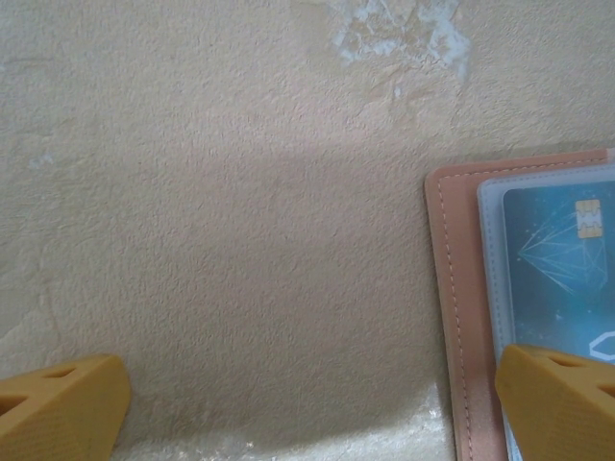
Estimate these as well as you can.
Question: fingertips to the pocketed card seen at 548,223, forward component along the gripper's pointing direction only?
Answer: 2.6 centimeters

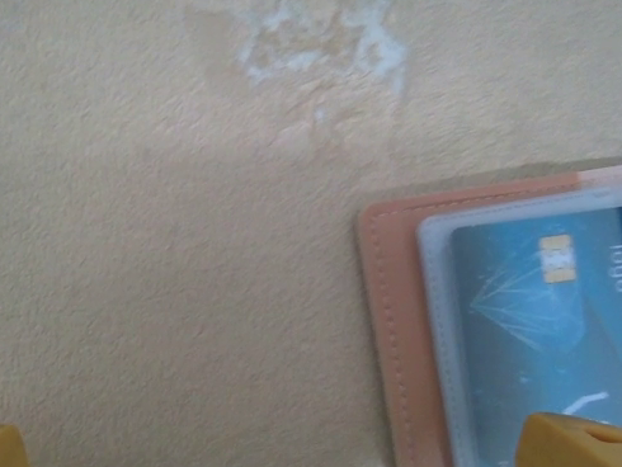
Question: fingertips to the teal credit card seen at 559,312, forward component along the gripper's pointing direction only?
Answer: 3.0 centimeters

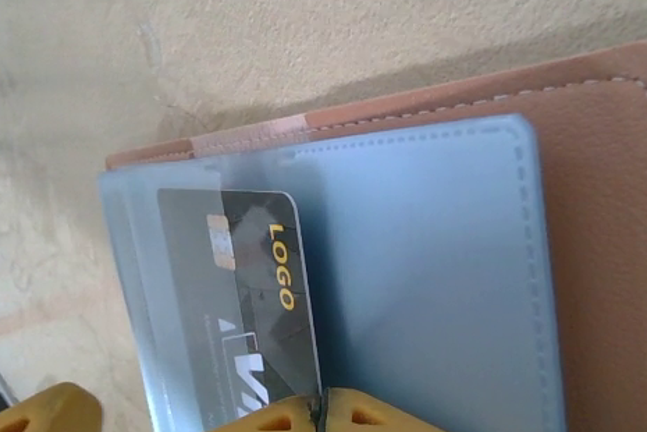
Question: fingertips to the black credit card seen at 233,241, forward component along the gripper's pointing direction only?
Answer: 2.2 centimeters

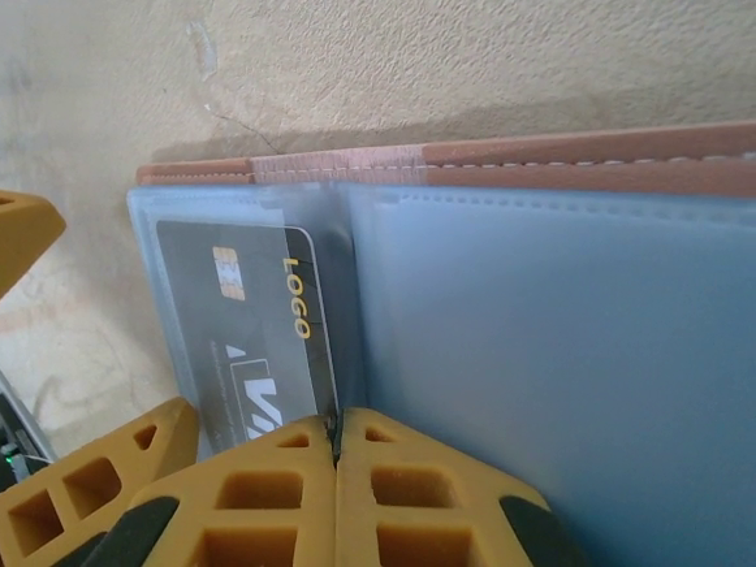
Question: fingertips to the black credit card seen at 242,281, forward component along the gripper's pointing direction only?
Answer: 2.3 centimeters

